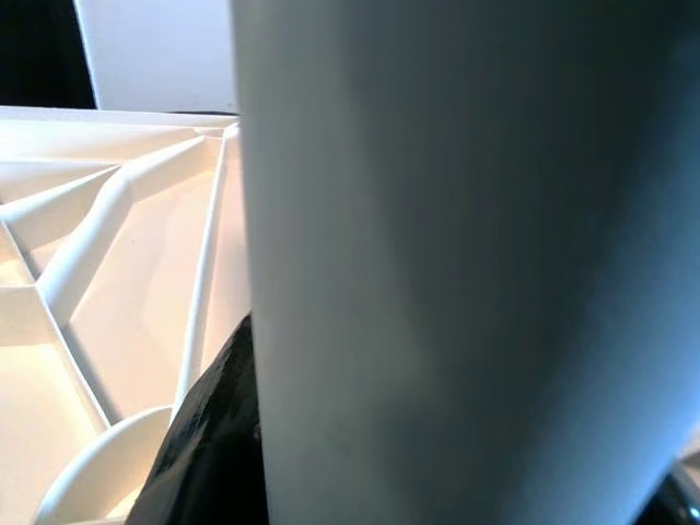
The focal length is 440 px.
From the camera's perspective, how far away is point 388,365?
5.7cm

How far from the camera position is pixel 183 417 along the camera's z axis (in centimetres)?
6.4

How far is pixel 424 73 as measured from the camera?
5.2 cm

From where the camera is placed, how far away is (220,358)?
0.070 metres

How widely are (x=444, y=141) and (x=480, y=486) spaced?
43 mm

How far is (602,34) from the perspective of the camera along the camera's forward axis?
0.045 meters

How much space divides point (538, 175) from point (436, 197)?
0.037 ft

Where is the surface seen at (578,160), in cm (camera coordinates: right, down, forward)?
(2.4, -1.0, 4.7)

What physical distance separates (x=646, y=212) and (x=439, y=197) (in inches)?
0.88

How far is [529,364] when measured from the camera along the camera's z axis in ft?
0.174

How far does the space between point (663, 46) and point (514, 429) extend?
1.79 inches

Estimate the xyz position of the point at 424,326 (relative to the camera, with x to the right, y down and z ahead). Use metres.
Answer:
(0.009, 0.009, 0.055)

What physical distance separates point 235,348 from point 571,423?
48mm

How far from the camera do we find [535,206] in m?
0.049

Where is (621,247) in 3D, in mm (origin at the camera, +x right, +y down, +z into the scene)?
(30, -1, 49)

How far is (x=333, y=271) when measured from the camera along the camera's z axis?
60 millimetres

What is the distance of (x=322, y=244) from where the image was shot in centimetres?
6.2
